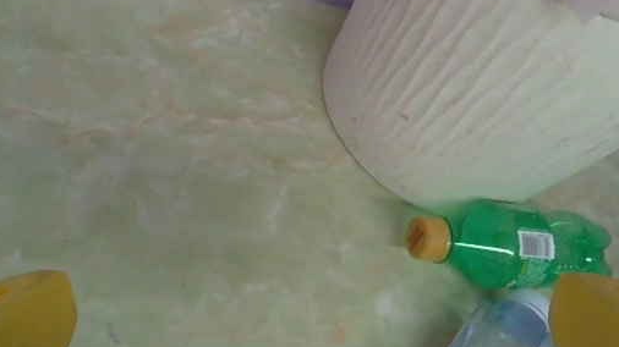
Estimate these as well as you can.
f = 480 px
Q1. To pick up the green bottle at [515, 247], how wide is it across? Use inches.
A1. around 2.3 in

